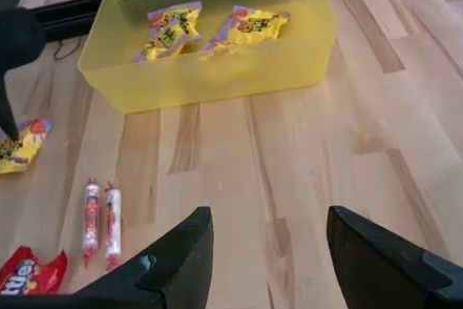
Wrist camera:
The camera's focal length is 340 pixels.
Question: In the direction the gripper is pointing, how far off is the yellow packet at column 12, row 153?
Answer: The fingertips would draw even with the yellow packet at column 12, row 153 after a forward move of 240 millimetres.

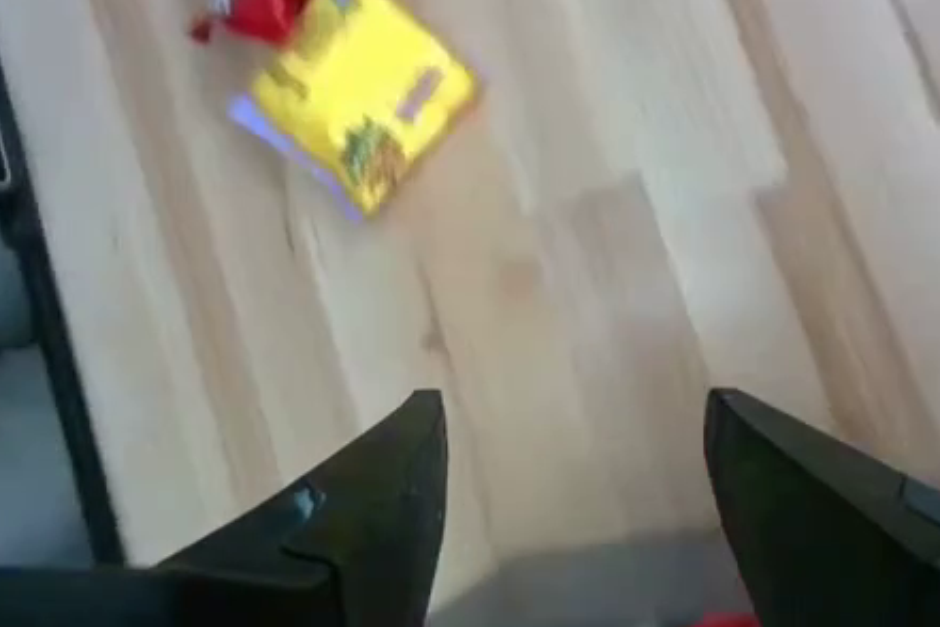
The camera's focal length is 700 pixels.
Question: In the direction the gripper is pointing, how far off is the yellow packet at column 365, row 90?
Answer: The fingertips would draw even with the yellow packet at column 365, row 90 after a forward move of 164 millimetres.

